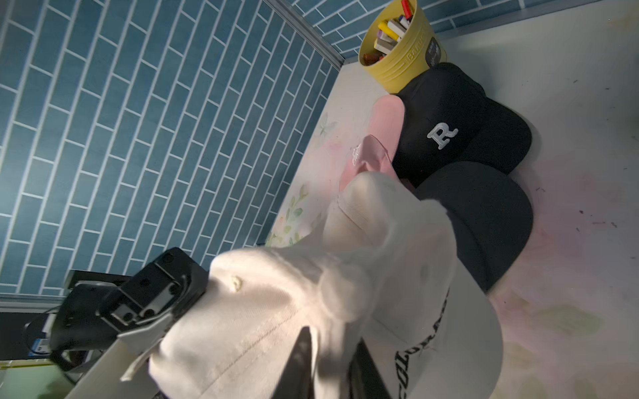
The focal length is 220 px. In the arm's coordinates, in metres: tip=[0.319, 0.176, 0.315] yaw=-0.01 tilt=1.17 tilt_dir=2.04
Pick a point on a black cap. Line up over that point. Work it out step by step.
Black cap: pixel (458, 126)
Where the gripper would land: (504, 338)
Error right in the image ~ 0.037 m (measured in the arm's xy plane; from this camera angle, the point appears left of the landing spot)
Error up in the image ~ 0.262 m
Image right, in the arm's axes = (cos(yaw), sin(yaw)) = (cos(-0.01), sin(-0.01)) = (1.000, -0.010)
Image up, in the arm's axes = (-sin(yaw), cos(yaw)) = (0.010, 1.000)
Move = error right * image right + error up * image up = 0.037 * (1.000, -0.010) + 0.262 * (0.010, 1.000) = (0.040, 0.262) m
Target = tip + move = (0.319, 0.176) + (0.040, 0.262) = (0.359, 0.438) m
Length of the move = sqrt(0.040**2 + 0.262**2) = 0.265 m
Lined up already (within 0.02 m)? 0.265 >= 0.02, so no
